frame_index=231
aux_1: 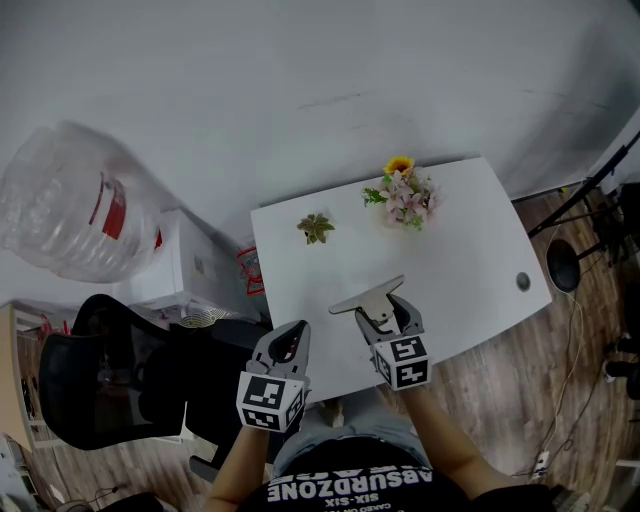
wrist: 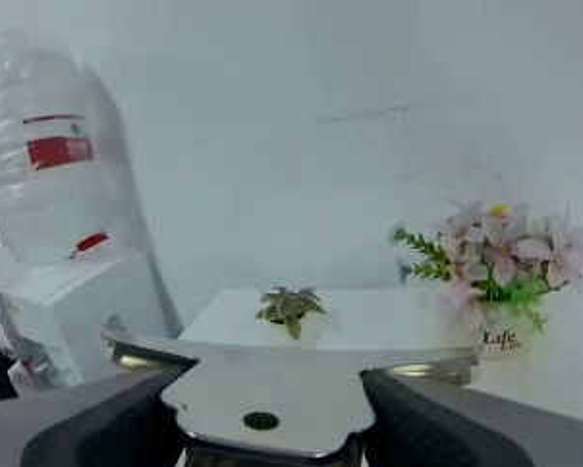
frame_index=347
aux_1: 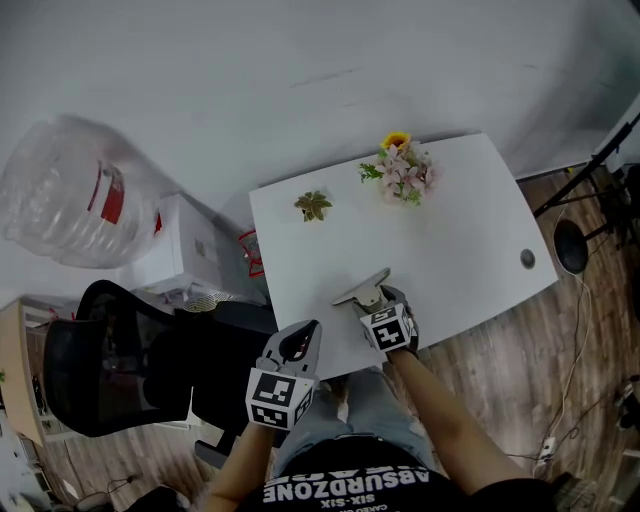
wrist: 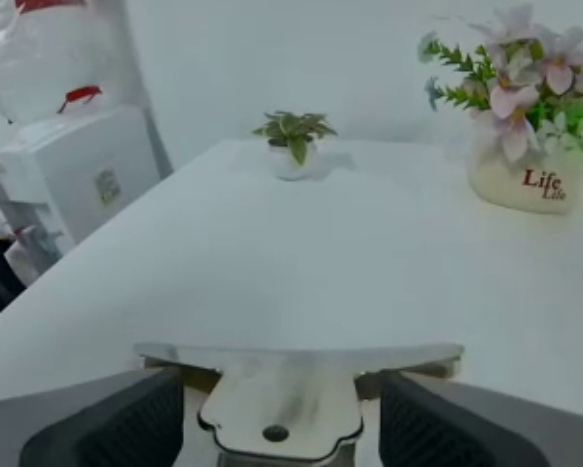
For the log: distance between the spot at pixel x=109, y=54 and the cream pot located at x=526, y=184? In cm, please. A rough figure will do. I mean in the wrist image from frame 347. 76 cm
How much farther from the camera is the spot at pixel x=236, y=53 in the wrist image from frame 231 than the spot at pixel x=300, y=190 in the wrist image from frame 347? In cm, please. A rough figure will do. 18 cm
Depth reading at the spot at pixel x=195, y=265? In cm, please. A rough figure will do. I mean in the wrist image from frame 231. 66 cm
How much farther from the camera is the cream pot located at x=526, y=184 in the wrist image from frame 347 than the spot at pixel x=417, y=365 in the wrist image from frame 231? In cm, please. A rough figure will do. 12 cm
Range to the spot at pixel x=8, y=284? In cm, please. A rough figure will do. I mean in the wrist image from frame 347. 45 cm
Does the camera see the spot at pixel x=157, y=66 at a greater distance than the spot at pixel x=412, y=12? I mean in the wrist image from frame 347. Yes
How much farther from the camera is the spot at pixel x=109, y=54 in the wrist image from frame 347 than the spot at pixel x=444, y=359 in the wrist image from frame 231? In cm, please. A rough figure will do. 39 cm
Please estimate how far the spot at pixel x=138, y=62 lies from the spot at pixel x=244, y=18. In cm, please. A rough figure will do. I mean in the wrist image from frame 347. 27 cm
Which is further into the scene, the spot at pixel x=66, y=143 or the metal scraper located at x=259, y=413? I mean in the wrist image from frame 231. The spot at pixel x=66, y=143
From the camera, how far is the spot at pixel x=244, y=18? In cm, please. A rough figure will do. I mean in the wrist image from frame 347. 44 cm
